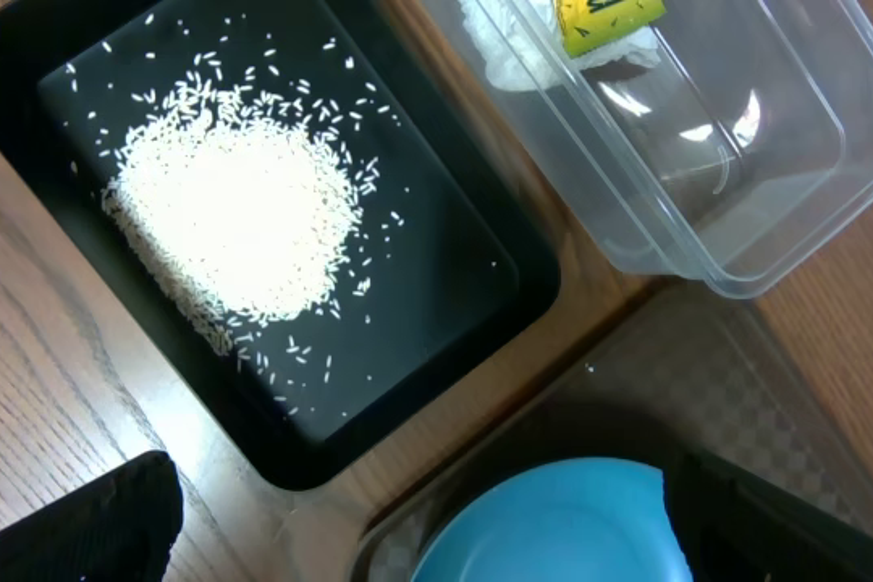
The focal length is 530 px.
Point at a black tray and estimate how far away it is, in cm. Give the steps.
Position in the image: (468, 282)
Opposite edges: (109, 285), (407, 54)
Apparent span = √((407 - 109)² + (285 - 54)²) = 377 px
True span ≈ 20.4 cm
Depth = focal length · true span / apparent span = 530 · 20.4 / 377 = 28.7 cm
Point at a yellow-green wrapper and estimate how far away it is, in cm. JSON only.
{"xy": [589, 23], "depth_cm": 27.4}
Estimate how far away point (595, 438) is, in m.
0.319
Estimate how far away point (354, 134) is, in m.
0.299
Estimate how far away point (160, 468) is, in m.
0.090
